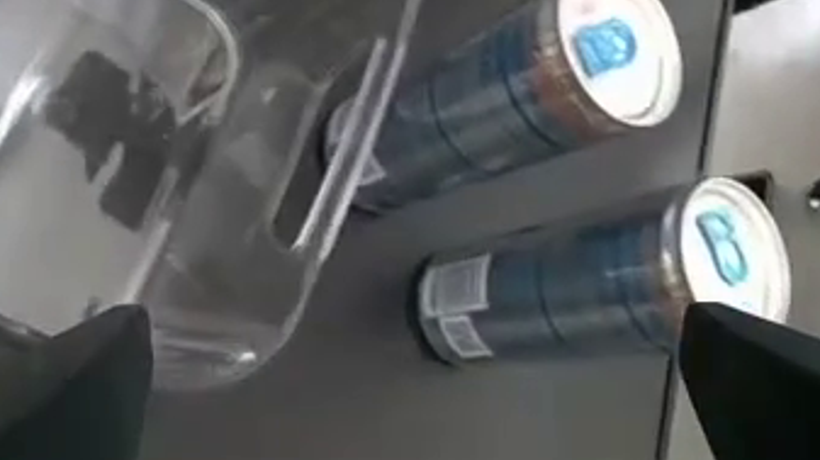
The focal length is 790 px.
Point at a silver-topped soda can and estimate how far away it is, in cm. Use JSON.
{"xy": [551, 293], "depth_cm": 27.1}
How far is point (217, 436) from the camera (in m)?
0.281
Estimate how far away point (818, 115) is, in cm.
228.2
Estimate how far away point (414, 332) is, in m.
0.336
